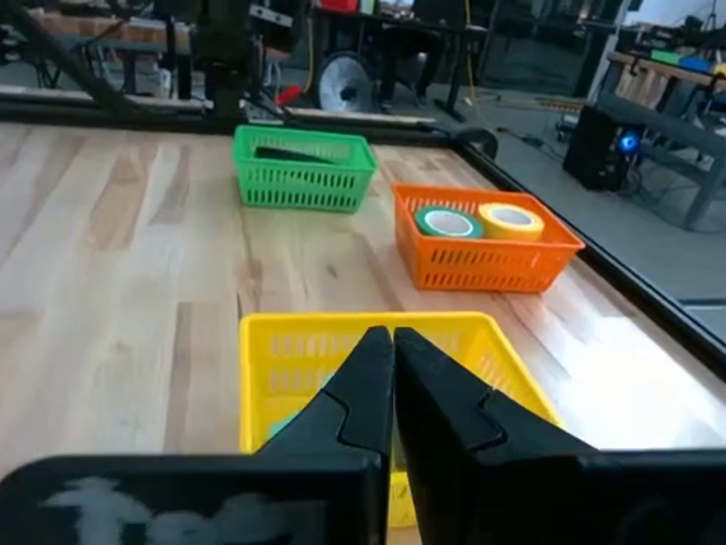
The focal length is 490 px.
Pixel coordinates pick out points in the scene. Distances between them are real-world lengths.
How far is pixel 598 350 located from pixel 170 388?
31.9 centimetres

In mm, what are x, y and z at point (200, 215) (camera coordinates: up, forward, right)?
(57, 489, -163)

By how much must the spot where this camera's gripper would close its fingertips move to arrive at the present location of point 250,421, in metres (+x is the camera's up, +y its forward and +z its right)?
(-0.047, 0.107, -0.059)

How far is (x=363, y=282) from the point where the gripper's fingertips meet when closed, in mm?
319

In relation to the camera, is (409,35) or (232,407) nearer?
(232,407)

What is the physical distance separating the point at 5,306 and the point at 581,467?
0.40m

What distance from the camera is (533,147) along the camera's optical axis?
4.11m

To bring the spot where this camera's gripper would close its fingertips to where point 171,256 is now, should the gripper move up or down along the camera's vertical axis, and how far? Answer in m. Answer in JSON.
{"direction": "up", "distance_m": 0.032}

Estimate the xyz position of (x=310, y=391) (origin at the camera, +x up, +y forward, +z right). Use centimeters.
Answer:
(-7.3, 30.2, -3.2)

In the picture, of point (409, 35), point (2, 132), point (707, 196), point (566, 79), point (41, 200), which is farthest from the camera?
point (566, 79)

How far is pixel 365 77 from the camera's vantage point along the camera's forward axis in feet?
11.43

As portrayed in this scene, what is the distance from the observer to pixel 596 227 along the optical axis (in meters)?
2.86

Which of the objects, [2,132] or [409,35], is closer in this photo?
[2,132]

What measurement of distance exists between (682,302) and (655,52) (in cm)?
207.8

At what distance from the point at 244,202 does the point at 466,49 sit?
4.25 m

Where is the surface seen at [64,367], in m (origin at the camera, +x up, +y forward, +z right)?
(-0.058, 0.296, -0.183)

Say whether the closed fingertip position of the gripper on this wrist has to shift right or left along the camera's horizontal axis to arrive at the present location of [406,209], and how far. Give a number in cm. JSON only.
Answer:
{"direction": "right", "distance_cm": 2.9}

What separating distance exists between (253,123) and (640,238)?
107.53 inches

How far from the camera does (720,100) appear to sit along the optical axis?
10.071 feet

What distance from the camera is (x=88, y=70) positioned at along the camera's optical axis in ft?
2.13

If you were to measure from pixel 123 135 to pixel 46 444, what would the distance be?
1.672 feet

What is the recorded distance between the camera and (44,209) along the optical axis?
45.2cm

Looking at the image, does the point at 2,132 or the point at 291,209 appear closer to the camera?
the point at 291,209

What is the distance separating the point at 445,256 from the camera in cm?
40.7

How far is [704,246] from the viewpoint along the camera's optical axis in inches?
112.37

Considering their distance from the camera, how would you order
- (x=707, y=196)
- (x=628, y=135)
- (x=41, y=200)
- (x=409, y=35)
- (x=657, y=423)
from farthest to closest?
(x=409, y=35) > (x=628, y=135) > (x=707, y=196) > (x=41, y=200) > (x=657, y=423)

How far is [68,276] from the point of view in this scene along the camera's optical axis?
0.37 metres
